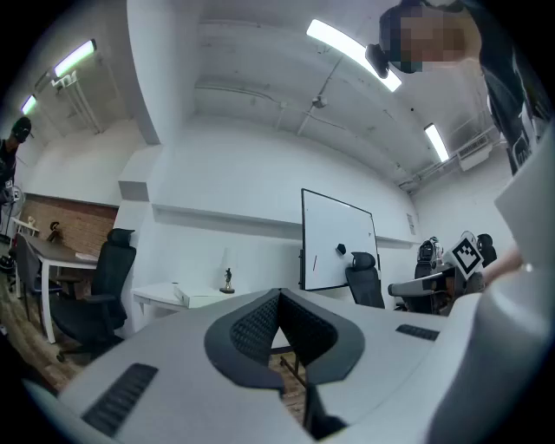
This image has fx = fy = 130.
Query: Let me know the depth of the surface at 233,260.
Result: 1.074 m
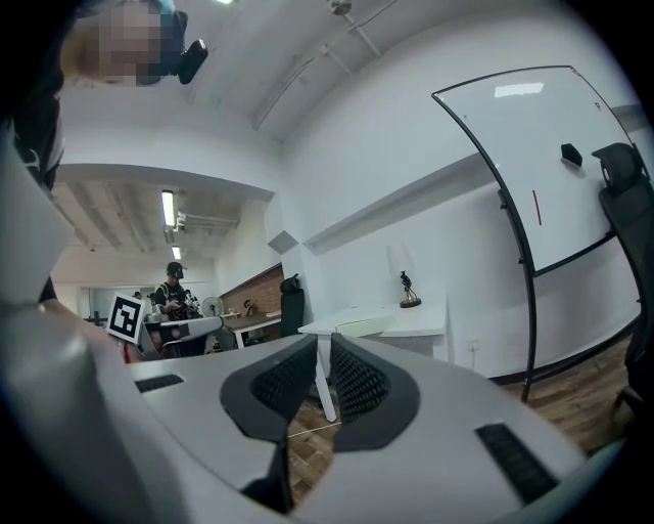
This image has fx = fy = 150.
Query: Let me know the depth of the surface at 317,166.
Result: 1.478 m
